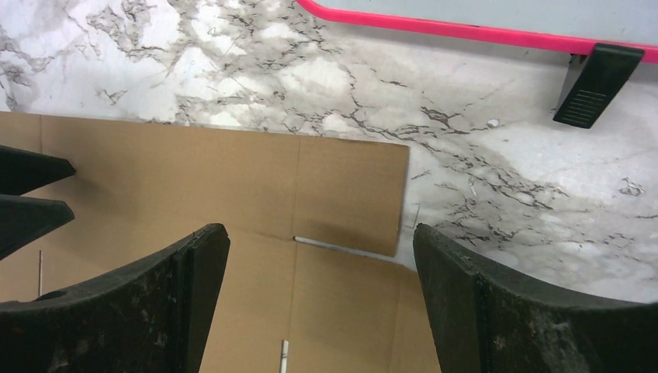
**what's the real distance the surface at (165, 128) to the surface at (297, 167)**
10.7 centimeters

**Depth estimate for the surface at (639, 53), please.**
10.1 centimeters

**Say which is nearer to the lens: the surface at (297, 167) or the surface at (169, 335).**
The surface at (169, 335)

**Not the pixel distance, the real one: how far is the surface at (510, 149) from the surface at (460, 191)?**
2.8 centimeters

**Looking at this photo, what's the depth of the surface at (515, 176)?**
14.7 centimeters

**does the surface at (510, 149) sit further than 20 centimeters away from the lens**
No

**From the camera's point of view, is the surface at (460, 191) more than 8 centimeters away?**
Yes

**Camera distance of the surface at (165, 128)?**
23.0 centimeters

